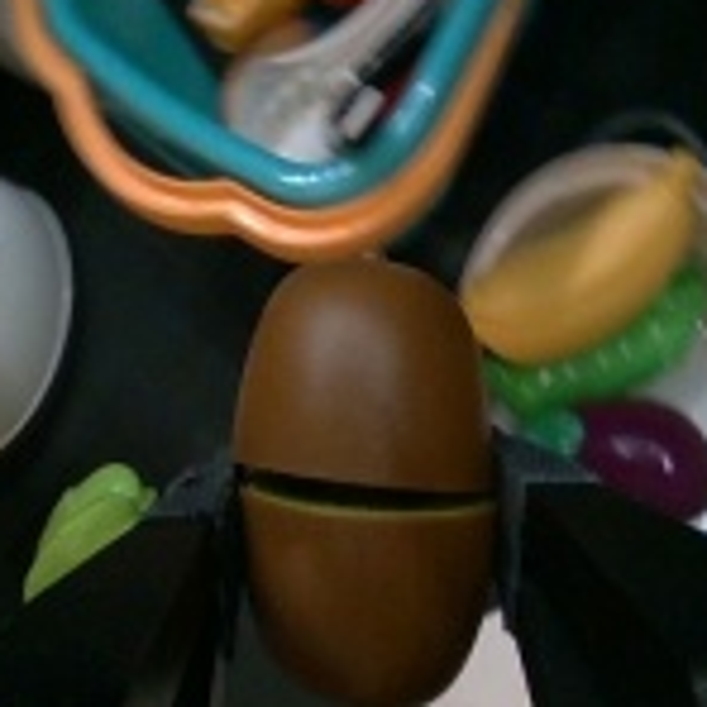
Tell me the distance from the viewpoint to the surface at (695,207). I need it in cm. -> 27.7
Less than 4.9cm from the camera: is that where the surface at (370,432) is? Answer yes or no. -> no
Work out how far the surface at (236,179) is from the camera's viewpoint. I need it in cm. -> 22.9
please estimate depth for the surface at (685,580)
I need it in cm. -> 8.8
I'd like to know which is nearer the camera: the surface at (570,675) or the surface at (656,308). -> surface at (570,675)
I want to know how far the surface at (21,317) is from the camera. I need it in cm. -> 33.6
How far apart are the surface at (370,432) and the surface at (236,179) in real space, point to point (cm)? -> 13.0
